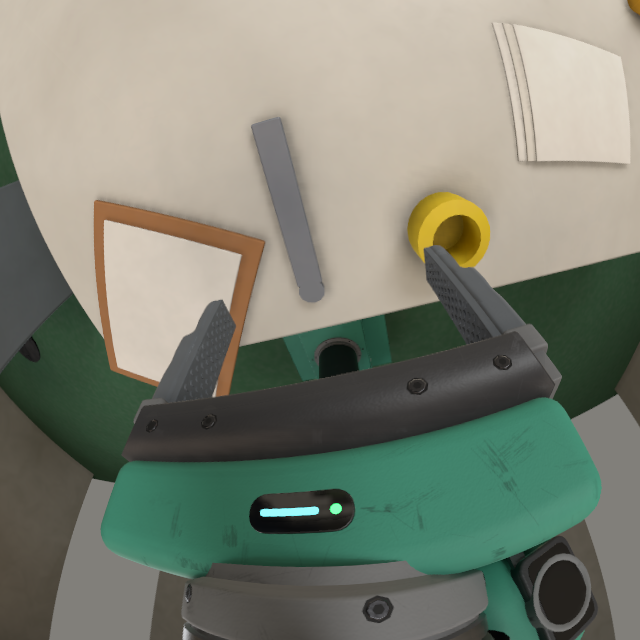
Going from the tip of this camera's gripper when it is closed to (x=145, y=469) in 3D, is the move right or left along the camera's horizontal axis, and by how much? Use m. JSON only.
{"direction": "left", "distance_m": 0.045}

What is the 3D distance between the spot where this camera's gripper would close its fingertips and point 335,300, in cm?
26.2

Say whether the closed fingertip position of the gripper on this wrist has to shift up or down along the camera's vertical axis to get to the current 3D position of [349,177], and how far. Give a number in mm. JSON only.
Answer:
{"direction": "up", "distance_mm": 152}

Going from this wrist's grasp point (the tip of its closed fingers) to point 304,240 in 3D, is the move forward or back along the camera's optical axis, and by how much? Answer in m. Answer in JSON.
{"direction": "forward", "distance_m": 0.197}

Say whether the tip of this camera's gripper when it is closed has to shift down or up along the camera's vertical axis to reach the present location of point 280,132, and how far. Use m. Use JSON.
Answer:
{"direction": "up", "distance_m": 0.191}

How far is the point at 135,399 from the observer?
5.881 feet

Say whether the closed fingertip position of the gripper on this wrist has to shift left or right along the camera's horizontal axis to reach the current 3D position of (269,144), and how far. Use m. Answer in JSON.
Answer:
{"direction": "left", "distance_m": 0.058}

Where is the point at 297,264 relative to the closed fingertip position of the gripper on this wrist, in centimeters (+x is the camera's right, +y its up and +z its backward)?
(-3.1, 5.5, -21.6)

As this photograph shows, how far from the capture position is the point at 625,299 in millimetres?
1310

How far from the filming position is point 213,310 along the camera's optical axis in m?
0.14

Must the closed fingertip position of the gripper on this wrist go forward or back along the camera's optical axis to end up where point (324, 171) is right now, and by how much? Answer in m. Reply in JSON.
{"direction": "forward", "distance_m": 0.156}

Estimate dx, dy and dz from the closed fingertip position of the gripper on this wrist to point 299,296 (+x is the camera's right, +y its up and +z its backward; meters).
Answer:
(-0.031, 0.017, -0.256)

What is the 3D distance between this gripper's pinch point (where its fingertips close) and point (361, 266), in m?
0.24

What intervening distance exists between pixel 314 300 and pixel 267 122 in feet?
0.79

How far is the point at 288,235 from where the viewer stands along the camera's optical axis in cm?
34.5

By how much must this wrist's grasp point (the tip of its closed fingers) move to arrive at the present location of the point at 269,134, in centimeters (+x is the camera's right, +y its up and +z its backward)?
(-5.8, 19.0, -12.0)

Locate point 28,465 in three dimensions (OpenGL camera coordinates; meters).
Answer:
(-3.808, -1.901, -2.004)

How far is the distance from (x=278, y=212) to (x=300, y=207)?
0.089 feet

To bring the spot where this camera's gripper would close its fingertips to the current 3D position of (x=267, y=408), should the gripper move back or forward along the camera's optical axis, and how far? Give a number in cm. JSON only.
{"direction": "back", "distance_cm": 8.7}

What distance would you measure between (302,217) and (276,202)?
0.04 meters
